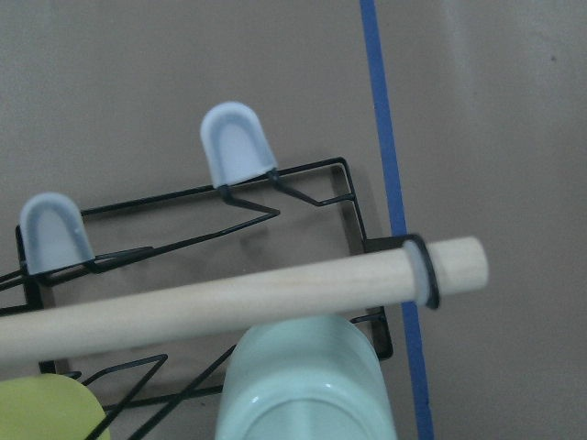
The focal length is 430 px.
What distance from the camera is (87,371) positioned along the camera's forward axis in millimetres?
292

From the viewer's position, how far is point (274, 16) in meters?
0.303

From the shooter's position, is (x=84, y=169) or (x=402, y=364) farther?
(x=84, y=169)

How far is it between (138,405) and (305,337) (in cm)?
18.9

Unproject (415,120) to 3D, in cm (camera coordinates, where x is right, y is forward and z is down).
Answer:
(8.4, 29.1, -6.9)

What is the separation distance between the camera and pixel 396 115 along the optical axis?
0.959 feet

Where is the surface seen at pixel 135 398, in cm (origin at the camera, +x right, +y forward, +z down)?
(-10.7, 28.8, 12.0)

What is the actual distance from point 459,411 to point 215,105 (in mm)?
263

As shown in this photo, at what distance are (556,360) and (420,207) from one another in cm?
13.1

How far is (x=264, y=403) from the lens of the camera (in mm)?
130

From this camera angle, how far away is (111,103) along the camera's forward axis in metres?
0.306

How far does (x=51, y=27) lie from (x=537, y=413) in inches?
16.99

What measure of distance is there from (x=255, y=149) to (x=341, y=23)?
8.28 inches

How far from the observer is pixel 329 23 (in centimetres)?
30.0

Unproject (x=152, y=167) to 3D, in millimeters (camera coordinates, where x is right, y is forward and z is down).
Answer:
(-99, 301, -39)

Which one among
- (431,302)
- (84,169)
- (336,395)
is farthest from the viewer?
(84,169)

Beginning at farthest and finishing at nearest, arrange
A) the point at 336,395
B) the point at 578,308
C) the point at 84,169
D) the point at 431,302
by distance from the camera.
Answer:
the point at 84,169
the point at 578,308
the point at 336,395
the point at 431,302

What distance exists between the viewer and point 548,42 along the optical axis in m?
0.289

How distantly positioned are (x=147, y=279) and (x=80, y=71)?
15.9cm

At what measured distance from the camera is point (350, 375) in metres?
0.136

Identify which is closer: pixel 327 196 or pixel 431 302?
pixel 431 302

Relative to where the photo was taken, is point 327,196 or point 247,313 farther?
point 327,196

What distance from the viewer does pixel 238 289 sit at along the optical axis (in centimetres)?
11.0
